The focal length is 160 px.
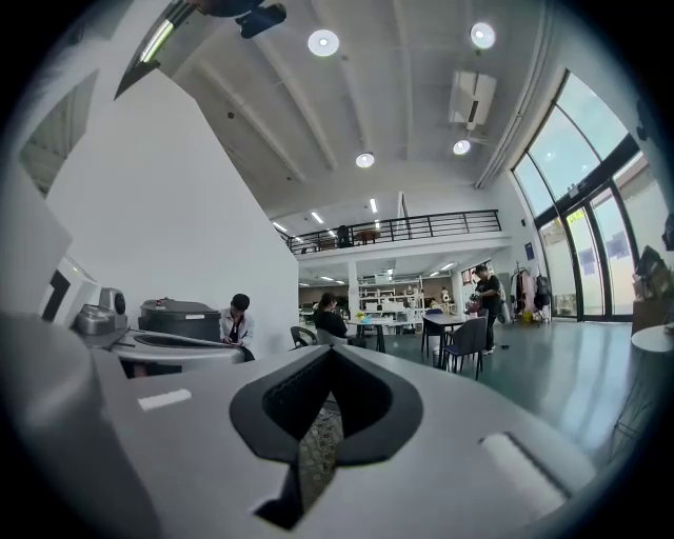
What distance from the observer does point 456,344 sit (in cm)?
130.6

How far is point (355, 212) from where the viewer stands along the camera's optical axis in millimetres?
6908

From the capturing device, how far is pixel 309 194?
5.713m

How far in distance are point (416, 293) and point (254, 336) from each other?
13.733 ft

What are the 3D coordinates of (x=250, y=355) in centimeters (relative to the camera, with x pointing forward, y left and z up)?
(140.5, 88.8, -90.4)

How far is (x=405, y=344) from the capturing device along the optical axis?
3.195 m

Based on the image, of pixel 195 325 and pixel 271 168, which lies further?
pixel 271 168

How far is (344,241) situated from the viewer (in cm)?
517.5

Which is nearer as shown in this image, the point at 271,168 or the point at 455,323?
the point at 455,323

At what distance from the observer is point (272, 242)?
266.2 cm

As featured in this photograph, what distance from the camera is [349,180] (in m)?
5.293

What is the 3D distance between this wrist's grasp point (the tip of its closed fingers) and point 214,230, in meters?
2.047

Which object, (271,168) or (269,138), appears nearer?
(269,138)

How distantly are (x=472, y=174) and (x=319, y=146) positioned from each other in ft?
17.669

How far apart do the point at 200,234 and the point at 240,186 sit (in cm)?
104.9

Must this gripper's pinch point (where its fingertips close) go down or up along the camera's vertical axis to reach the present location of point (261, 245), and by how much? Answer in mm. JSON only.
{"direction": "up", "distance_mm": 408}

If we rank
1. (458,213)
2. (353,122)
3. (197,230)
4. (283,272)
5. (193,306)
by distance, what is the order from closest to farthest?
(193,306) → (197,230) → (283,272) → (353,122) → (458,213)

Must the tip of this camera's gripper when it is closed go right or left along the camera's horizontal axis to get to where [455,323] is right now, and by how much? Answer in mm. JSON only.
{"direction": "right", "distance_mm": 1475}

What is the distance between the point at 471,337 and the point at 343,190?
219.02 inches

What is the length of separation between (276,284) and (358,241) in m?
3.514

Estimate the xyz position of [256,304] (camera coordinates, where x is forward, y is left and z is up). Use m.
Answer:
(2.101, 1.137, -0.525)

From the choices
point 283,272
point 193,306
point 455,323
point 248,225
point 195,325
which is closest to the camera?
point 195,325

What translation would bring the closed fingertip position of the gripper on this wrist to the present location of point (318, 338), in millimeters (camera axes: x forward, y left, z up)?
(1820, 215, -850)

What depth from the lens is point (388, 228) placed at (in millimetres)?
5061

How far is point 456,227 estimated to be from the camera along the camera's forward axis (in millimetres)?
4249

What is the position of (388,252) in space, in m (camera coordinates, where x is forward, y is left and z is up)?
(4.482, -1.521, 0.468)

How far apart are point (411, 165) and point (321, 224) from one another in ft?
15.614
